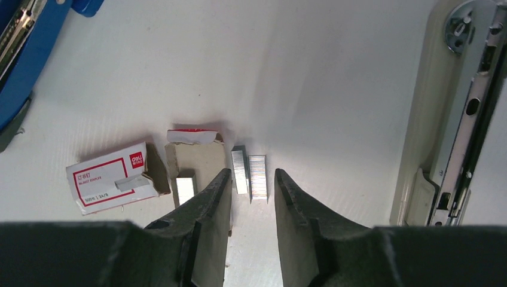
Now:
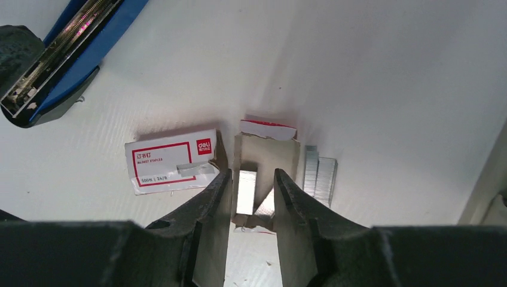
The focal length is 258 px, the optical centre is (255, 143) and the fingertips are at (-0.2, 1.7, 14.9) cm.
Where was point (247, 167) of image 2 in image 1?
[184, 174]
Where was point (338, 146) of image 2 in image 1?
[264, 143]
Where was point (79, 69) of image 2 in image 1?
[5, 103]
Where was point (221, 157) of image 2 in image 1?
[156, 168]
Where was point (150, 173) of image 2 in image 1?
[92, 192]
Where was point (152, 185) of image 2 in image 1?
[95, 203]
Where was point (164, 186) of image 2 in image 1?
[107, 203]
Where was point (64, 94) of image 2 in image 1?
[0, 128]
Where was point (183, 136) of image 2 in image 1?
[117, 153]
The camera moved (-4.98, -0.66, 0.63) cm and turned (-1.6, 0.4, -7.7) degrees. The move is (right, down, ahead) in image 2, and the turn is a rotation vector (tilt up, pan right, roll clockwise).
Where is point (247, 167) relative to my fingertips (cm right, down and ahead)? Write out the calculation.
Same point in image 1: (184, 174)
Lens distortion: small
With the camera's turn undone = (184, 174) rotated by (1.6, -0.4, 7.7) degrees = (179, 157)
Shift in x = 179 − 247 = -68 px
Pixels from centre = 179 − 255 = -76 px
Depth = (focal length × move right − pixels from centre × move ahead) ÷ shift = (258 × (-4.98) − (-76) × 0.63) ÷ (-68) = (-1284.84 − (-47.88)) ÷ (-68) = -1236.96 ÷ (-68) = 18.2 cm
Right of the camera = (x − centre x) × depth ÷ focal length = (247 − 255) × 18.2 ÷ 258 = -0.6 cm
Down from the camera = (y − centre y) × depth ÷ focal length = (167 − 143) × 18.2 ÷ 258 = 1.7 cm
Offset = (right, down, depth) − fingertips = (-0.6, 1.7, 18.2) − (-0.2, 1.7, 14.9) = (-0.4, 0.0, 3.3) cm
Would the fingertips close on that exact spot? no
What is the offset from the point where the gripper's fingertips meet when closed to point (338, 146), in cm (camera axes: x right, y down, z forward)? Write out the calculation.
Same point in image 1: (264, 143)
Lens distortion: small
With the camera's turn undone = (264, 143) rotated by (1.6, -0.4, 7.7) degrees = (263, 137)
Shift in x = 263 − 338 = -75 px
Pixels from centre = 263 − 255 = 8 px
Depth = (focal length × move right − pixels from centre × move ahead) ÷ shift = (258 × (-4.98) − 8 × 0.63) ÷ (-75) = (-1284.84 − 5.04) ÷ (-75) = -1289.88 ÷ (-75) = 17.2 cm
Right of the camera = (x − centre x) × depth ÷ focal length = (338 − 255) × 17.2 ÷ 258 = 5.5 cm
Down from the camera = (y − centre y) × depth ÷ focal length = (146 − 143) × 17.2 ÷ 258 = 0.2 cm
Offset = (right, down, depth) − fingertips = (5.5, 0.2, 17.2) − (-0.2, 1.7, 14.9) = (5.7, -1.5, 2.3) cm
Would the fingertips close on that exact spot? no
